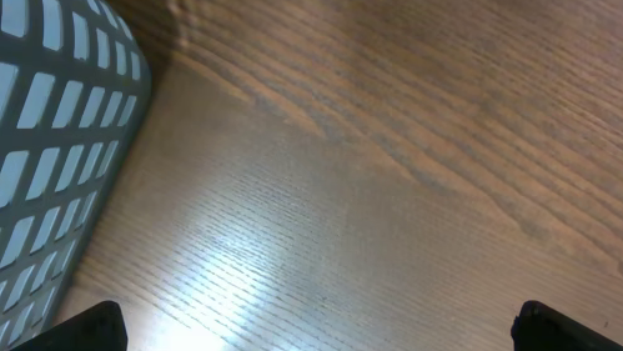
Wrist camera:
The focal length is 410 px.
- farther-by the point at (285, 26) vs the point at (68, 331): 21.8 cm
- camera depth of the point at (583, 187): 29.6 cm
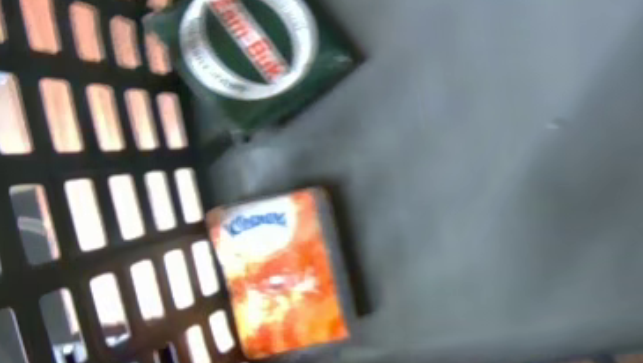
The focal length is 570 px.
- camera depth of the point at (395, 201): 28.7 cm
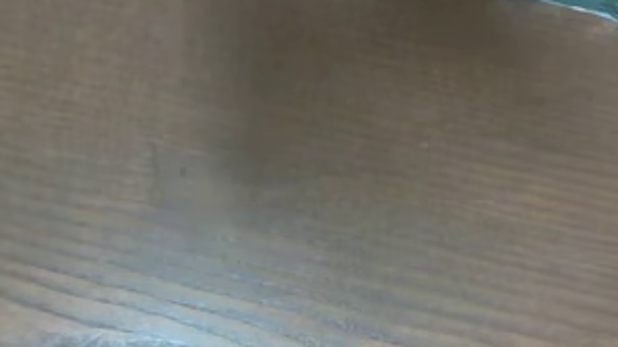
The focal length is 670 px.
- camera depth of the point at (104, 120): 28.1 cm
